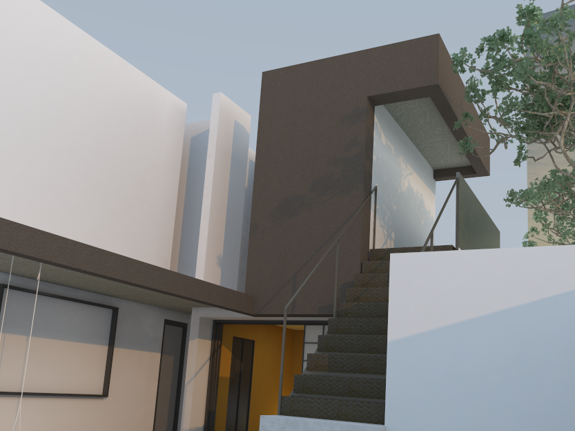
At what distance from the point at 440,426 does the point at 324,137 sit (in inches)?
191

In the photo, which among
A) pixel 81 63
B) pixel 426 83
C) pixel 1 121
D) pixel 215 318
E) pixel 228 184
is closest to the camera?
pixel 1 121

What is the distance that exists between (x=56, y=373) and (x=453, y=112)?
6539 millimetres

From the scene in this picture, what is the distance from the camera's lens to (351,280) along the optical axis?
794 cm

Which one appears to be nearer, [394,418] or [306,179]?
[394,418]

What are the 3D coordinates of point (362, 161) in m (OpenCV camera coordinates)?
(1.02, -0.72, 8.35)

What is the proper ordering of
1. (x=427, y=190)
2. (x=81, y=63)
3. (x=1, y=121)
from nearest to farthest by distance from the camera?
(x=1, y=121) < (x=81, y=63) < (x=427, y=190)

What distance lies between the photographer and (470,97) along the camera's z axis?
25.4 ft

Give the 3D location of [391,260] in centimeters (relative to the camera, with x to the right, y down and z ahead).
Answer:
(93, 41, 549)

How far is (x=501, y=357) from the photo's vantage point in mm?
4814

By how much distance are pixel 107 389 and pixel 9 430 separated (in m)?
1.54

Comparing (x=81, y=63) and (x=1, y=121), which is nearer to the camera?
(x=1, y=121)

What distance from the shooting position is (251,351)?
10.6m

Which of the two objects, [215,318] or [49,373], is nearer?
[49,373]

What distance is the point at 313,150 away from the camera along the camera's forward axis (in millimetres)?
8780

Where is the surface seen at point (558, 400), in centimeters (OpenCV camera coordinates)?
(205, 140, 454)

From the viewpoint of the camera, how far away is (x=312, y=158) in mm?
8745

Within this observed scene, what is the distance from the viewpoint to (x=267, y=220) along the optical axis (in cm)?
882

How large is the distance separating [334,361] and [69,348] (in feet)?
12.7

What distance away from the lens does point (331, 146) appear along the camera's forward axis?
8652 mm

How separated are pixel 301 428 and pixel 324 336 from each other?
1463 millimetres

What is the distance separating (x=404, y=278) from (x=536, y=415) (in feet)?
5.03

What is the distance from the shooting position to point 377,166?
347 inches
